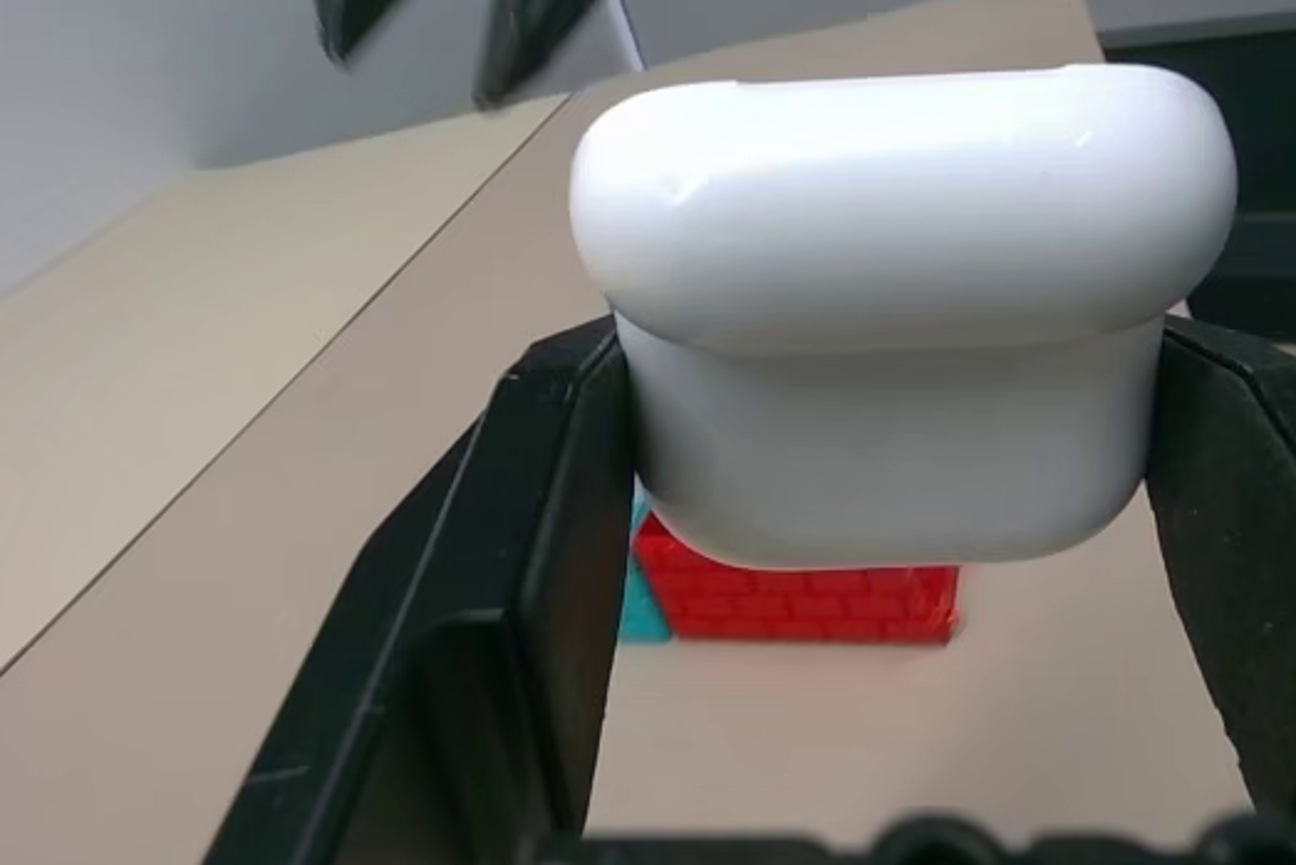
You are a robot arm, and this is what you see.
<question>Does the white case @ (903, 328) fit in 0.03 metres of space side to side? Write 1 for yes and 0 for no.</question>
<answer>0</answer>
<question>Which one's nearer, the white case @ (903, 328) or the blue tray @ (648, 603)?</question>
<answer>The nearer to the camera, of the white case @ (903, 328) and the blue tray @ (648, 603), is the white case.</answer>
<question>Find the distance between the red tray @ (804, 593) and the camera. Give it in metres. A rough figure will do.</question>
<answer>In this image, the depth of the red tray @ (804, 593) is roughly 0.22 metres.</answer>
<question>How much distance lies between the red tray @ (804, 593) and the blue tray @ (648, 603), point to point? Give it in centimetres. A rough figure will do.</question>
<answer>From the red tray @ (804, 593) to the blue tray @ (648, 603) it is 4 centimetres.</answer>
